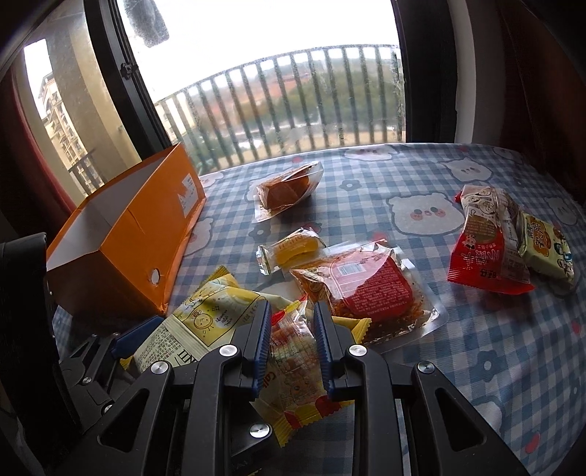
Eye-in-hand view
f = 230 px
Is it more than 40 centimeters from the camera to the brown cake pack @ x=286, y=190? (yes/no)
No
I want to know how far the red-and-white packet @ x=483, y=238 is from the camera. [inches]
Approximately 6.1 inches
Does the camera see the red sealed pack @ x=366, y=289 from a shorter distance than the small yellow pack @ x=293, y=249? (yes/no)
Yes
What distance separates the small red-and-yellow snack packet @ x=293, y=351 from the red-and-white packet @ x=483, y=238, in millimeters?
Approximately 197 millimeters
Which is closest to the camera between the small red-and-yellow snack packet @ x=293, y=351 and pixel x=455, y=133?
The small red-and-yellow snack packet @ x=293, y=351
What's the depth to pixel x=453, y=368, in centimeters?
Approximately 12.7 centimeters
